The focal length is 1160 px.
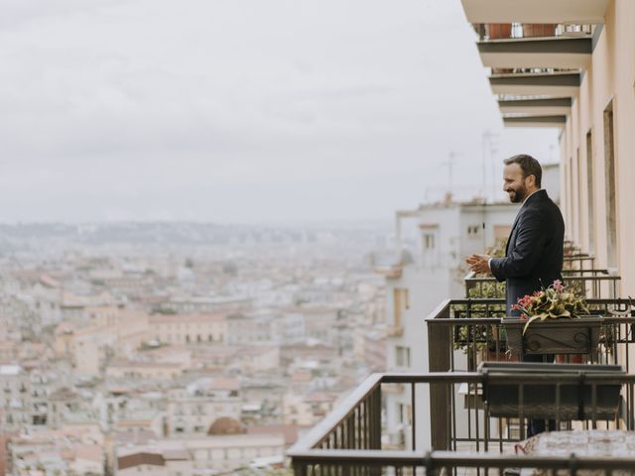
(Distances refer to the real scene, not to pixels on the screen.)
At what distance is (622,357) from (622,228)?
122 centimetres

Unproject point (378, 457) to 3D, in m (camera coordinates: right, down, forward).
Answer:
(0.16, 0.58, 3.08)

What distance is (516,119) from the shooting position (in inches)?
846

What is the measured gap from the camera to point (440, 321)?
21.9ft

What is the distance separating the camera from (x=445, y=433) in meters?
6.22

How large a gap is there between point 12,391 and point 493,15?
6832cm

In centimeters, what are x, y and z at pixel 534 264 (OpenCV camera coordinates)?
(122, 15, 649)

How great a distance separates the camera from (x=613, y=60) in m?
10.4

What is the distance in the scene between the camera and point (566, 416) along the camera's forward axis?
438cm

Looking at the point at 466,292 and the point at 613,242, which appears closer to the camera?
the point at 466,292

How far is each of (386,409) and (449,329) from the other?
1742 inches

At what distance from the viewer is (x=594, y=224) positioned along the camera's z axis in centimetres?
1397

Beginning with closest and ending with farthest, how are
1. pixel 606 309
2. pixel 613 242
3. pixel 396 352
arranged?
1. pixel 606 309
2. pixel 613 242
3. pixel 396 352

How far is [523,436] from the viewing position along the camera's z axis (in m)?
4.79

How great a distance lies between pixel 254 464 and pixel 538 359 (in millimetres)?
38528

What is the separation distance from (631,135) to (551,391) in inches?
205

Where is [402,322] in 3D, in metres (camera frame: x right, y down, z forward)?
(3.40, 3.40, 46.34)

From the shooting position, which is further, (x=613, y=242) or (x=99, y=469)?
(x=99, y=469)

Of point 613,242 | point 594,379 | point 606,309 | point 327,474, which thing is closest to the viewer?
point 327,474

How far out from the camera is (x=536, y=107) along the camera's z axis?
19062mm

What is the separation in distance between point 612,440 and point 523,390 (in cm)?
45

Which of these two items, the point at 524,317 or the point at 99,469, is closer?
the point at 524,317

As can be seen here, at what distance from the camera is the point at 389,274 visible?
152 feet
